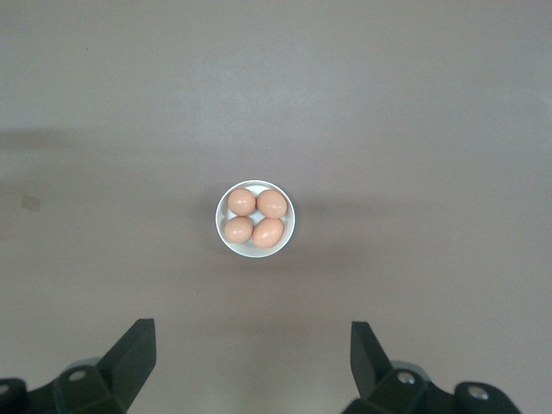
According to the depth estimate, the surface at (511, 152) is 53.6 centimetres from the camera.
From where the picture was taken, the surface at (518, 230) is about 56.1 centimetres away.
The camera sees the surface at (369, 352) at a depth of 12.0 centimetres.
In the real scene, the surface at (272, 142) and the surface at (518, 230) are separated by 44.2 centimetres, point to point.
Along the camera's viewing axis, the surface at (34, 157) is 52.5 centimetres out.
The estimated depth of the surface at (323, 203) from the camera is 54.6 centimetres.
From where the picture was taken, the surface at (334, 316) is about 58.3 centimetres away.
